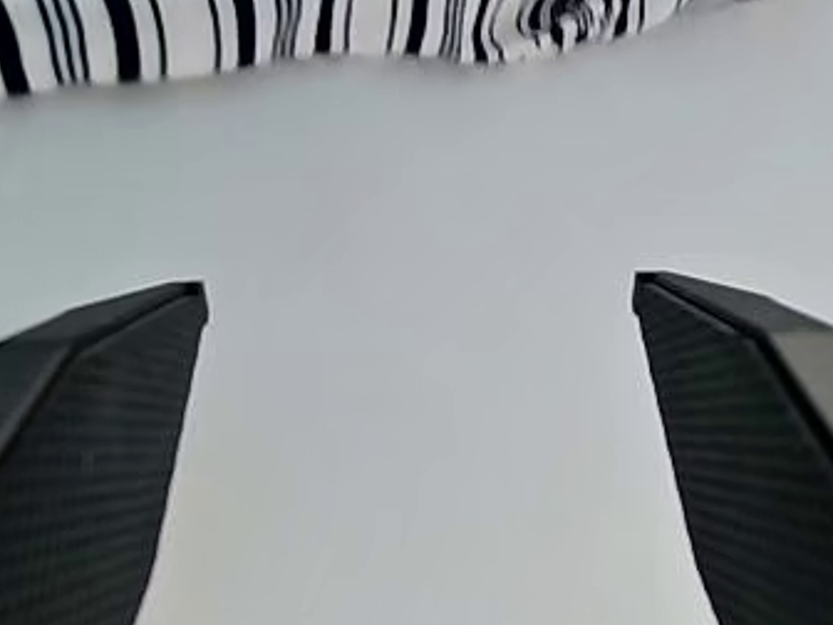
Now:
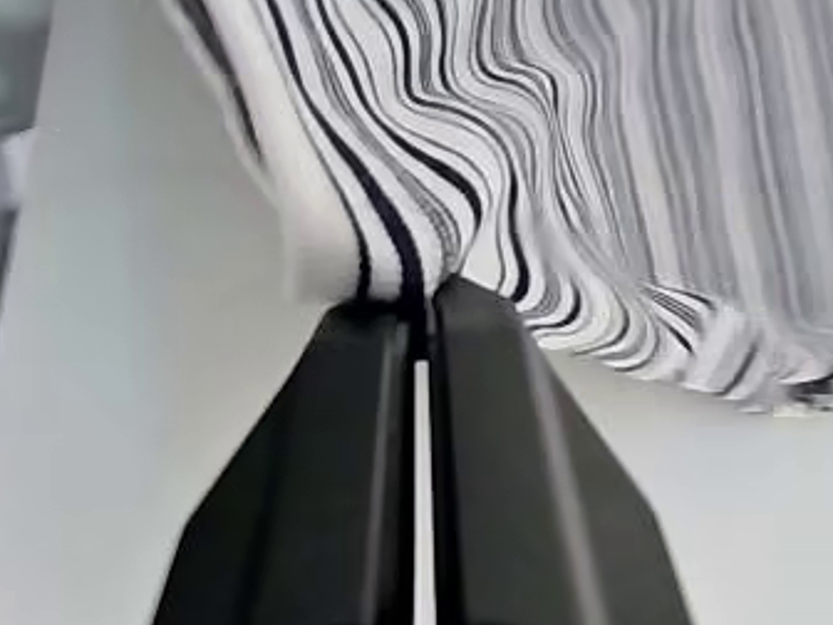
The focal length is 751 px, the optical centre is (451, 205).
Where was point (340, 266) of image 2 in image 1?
moved
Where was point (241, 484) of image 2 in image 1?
on the gripper
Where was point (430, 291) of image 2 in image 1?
on the gripper
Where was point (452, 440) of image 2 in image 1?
on the gripper
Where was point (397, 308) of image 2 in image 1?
on the gripper
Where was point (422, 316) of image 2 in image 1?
on the gripper
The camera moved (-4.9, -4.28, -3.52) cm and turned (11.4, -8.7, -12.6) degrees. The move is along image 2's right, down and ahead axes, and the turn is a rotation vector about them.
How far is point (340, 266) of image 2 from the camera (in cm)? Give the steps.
Match in image 1: it moved, so can't triangulate
Estimated depth ~ 9.0 cm
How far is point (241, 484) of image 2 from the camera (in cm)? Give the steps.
Match in image 1: it moves with the camera, so can't triangulate
Estimated depth ~ 6.3 cm
